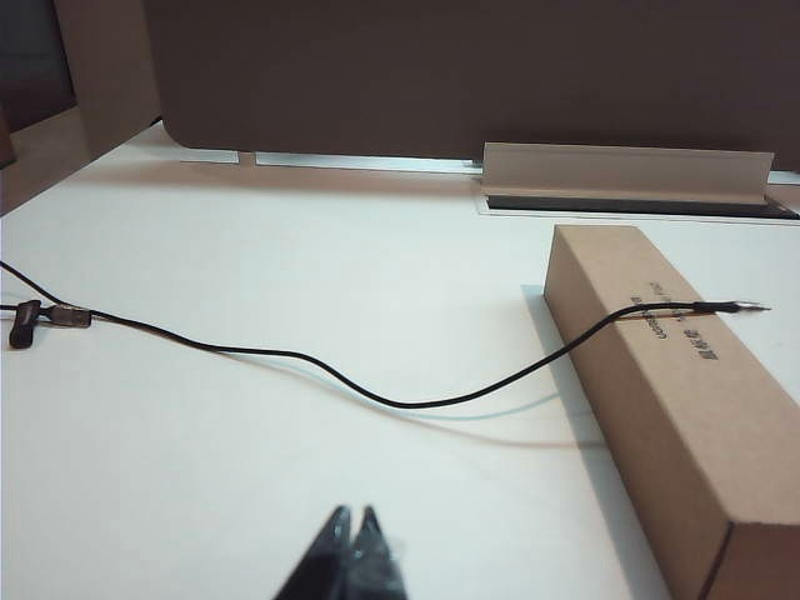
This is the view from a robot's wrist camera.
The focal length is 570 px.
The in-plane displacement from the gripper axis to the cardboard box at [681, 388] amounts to 13.7 centimeters to the right and 8.9 centimeters down.
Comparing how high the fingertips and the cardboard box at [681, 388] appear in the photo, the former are lower.
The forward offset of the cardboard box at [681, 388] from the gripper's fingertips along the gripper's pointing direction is 15.5 centimeters.
